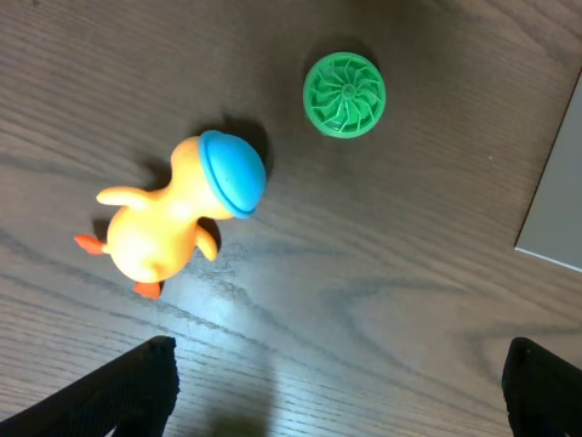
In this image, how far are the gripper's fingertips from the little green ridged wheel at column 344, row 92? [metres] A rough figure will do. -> 0.18 m.
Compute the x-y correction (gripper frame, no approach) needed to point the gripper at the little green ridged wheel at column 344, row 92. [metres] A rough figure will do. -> Right: 0.01 m, then up: 0.04 m.
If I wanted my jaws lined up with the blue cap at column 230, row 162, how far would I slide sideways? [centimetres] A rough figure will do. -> Left: 6 cm.
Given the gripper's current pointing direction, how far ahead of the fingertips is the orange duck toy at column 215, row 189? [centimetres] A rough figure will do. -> 13 cm.
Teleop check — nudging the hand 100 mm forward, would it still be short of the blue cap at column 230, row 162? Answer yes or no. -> Yes.
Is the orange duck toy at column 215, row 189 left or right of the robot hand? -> Left.
